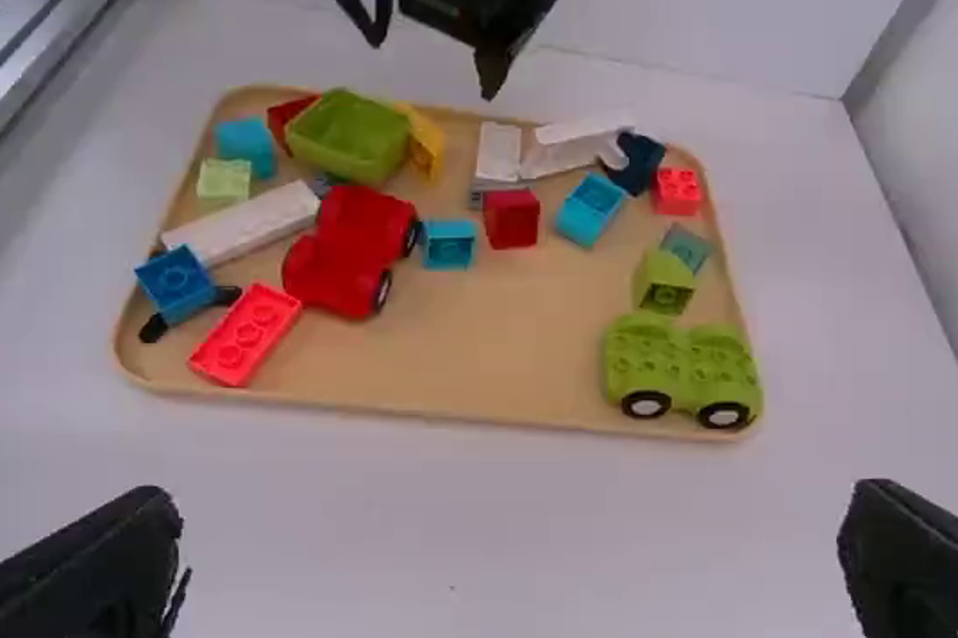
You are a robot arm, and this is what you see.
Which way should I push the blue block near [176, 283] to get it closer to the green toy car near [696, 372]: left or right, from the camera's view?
right
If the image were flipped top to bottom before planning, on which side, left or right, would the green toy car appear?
right
